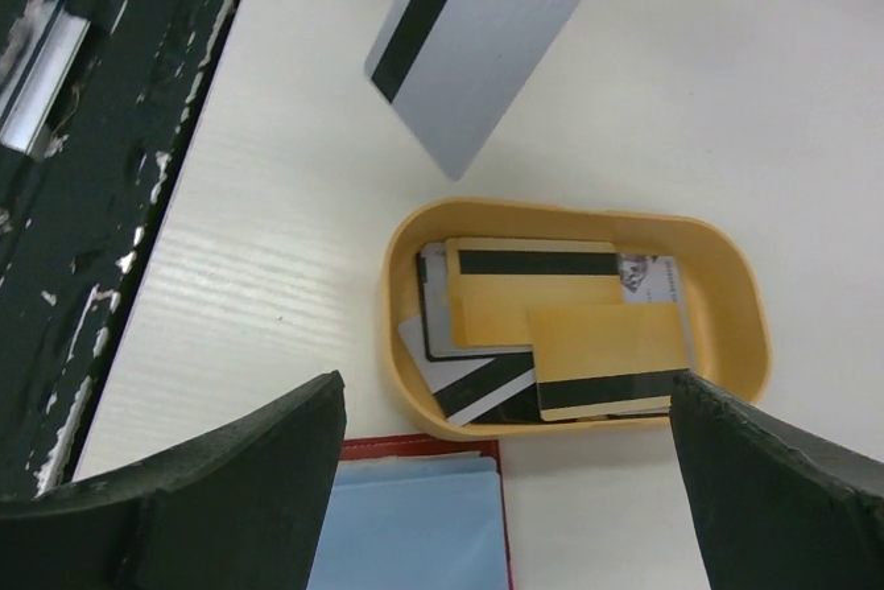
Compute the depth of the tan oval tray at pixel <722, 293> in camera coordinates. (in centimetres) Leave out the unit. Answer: 30.6
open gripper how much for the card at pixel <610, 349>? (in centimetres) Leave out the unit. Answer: 5.4
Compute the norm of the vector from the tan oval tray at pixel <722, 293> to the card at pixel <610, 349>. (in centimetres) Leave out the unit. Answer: 7.5
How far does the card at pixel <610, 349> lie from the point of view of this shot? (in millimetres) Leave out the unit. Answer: 283
